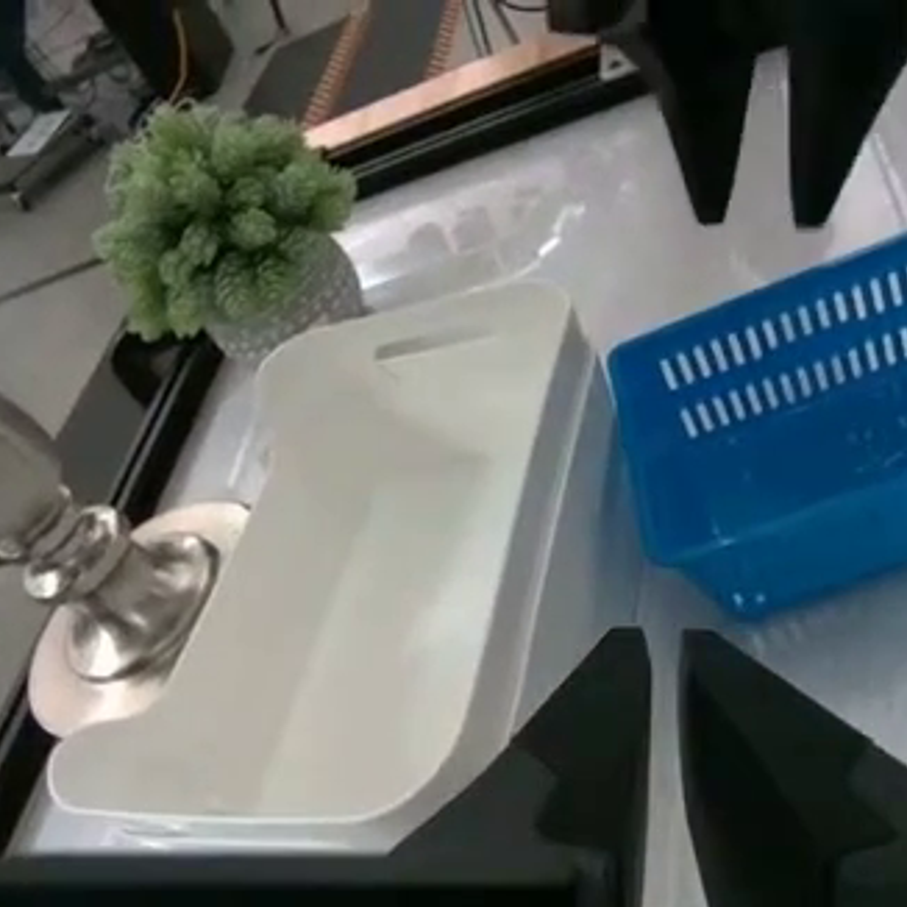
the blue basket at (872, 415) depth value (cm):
35
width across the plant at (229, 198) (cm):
11
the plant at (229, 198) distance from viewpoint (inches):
18
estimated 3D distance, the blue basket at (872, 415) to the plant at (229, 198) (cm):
34
